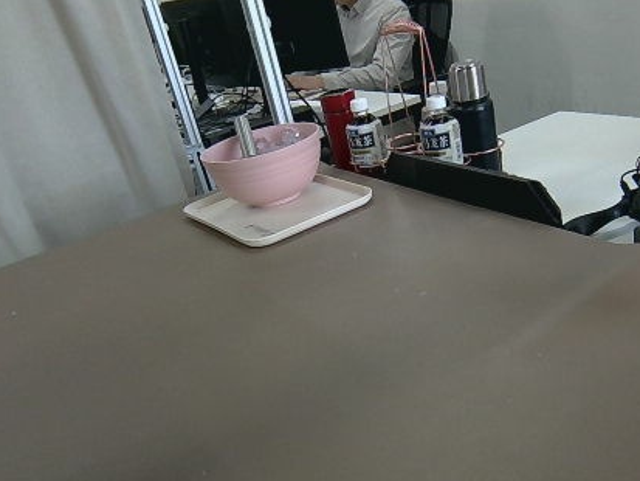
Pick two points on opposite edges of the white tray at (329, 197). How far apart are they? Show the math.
Physical span: about 26.2 cm
Opposite edges: (207, 224), (369, 196)
Apparent span = sqrt((369 - 207)^2 + (224 - 196)^2) = 164 px
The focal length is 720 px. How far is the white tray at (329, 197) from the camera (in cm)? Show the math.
Depth = focal length * physical span / apparent span = 720 * 26.2 / 164 = 115.0 cm
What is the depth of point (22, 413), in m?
0.729
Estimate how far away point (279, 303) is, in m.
0.838
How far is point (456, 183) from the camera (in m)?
1.016
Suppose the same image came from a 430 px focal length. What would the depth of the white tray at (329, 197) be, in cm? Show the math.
Depth = focal length * physical span / apparent span = 430 * 26.2 / 164 = 68.7 cm
